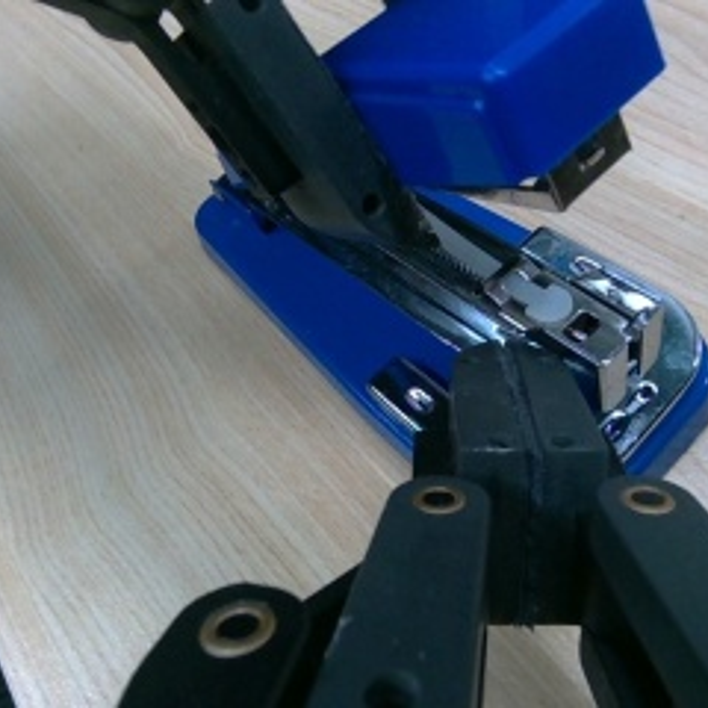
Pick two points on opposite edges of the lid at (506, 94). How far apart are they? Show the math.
Actual size ≈ 3.3 cm
Opposite edges: (349, 94), (632, 94)
Size in the image = 632 - 349 = 283 px
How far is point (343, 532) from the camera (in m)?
0.126
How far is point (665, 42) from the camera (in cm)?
19.7
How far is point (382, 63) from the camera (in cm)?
7.3
